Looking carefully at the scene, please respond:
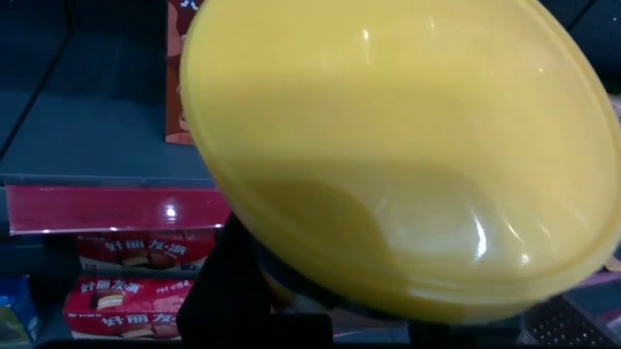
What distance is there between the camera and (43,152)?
28.3 centimetres

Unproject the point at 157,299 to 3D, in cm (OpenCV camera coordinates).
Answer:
(-23.2, 19.0, 50.0)

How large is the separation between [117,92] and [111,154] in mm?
107

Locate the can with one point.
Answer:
(389,145)

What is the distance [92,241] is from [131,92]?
0.313 m

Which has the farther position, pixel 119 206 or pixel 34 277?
pixel 34 277

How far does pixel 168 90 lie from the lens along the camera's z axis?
0.966 ft

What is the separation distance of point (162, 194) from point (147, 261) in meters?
0.370

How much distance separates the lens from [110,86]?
37.4 centimetres

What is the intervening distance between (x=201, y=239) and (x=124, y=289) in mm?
141

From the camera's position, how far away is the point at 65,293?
1.818 feet

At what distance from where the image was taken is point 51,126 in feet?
1.007

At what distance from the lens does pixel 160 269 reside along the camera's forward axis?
620 millimetres

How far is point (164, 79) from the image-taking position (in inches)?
16.35

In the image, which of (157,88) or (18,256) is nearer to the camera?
(157,88)

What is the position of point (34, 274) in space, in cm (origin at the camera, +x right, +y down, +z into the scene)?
(-47.1, 17.0, 55.9)

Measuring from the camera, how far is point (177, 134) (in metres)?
0.327

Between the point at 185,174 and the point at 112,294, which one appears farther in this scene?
the point at 112,294
